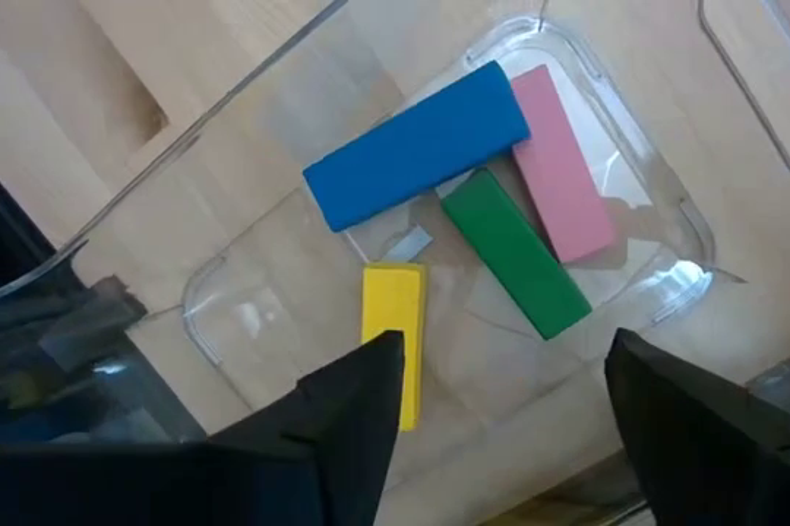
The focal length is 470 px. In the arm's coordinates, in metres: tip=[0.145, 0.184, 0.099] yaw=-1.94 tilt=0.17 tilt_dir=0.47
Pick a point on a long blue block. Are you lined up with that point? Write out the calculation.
Long blue block: at (461, 126)
Where the gripper would land: (519, 259)
Error right in the image ≈ -0.024 m
Error up in the image ≈ 0.053 m
Image right, in the arm's axes = (cos(yaw), sin(yaw)) = (cos(-1.94), sin(-1.94)) = (-0.361, -0.933)
Image up, in the arm's axes = (-sin(yaw), cos(yaw)) = (0.933, -0.361)
Move = error right × image right + error up × image up = -0.024 × (-0.361, -0.933) + 0.053 × (0.933, -0.361) = (0.058, 0.003) m
Target = tip + move = (0.145, 0.184) + (0.058, 0.003) = (0.203, 0.187) m
Distance to move = √(0.058² + 0.003²) = 0.058 m
Lined up (within 0.02 m)? 0.058 ≥ 0.02, so no
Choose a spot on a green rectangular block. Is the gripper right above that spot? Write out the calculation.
Green rectangular block: at (484, 214)
Where the gripper would land: (519, 259)
Error right in the image ≈ -0.015 m
Error up in the image ≈ 0.019 m
Image right, in the arm's axes = (cos(yaw), sin(yaw)) = (cos(-1.94), sin(-1.94)) = (-0.361, -0.933)
Image up, in the arm's axes = (-sin(yaw), cos(yaw)) = (0.933, -0.361)
Move = error right × image right + error up × image up = -0.015 × (-0.361, -0.933) + 0.019 × (0.933, -0.361) = (0.023, 0.007) m
Target = tip + move = (0.145, 0.184) + (0.023, 0.007) = (0.168, 0.191) m
Distance to move = √(0.023² + 0.007²) = 0.024 m
Lined up (within 0.02 m)? 0.024 ≥ 0.02, so no
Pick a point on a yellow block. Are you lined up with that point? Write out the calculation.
Yellow block: at (394, 279)
Where the gripper would land: (519, 259)
Error right in the image ≈ -0.053 m
Error up in the image ≈ -0.010 m
Image right, in the arm's axes = (cos(yaw), sin(yaw)) = (cos(-1.94), sin(-1.94)) = (-0.361, -0.933)
Image up, in the arm's axes = (-sin(yaw), cos(yaw)) = (0.933, -0.361)
Move = error right × image right + error up × image up = -0.053 × (-0.361, -0.933) + (-0.010) × (0.933, -0.361) = (0.010, 0.053) m
Target = tip + move = (0.145, 0.184) + (0.010, 0.053) = (0.155, 0.237) m
Distance to move = √(0.010² + 0.053²) = 0.054 m
Lined up (within 0.02 m)? 0.054 ≥ 0.02, so no
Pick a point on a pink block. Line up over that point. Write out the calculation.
Pink block: at (549, 158)
Where the gripper would land: (519, 259)
Error right in the image ≈ 0.010 m
Error up in the image ≈ 0.040 m
Image right, in the arm's axes = (cos(yaw), sin(yaw)) = (cos(-1.94), sin(-1.94)) = (-0.361, -0.933)
Image up, in the arm's axes = (-sin(yaw), cos(yaw)) = (0.933, -0.361)
Move = error right × image right + error up × image up = 0.010 × (-0.361, -0.933) + 0.040 × (0.933, -0.361) = (0.034, -0.024) m
Target = tip + move = (0.145, 0.184) + (0.034, -0.024) = (0.179, 0.160) m
Distance to move = √(0.034² + (-0.024)²) = 0.042 m
Lined up to begin with (within 0.02 m)? 0.042 ≥ 0.02, so no
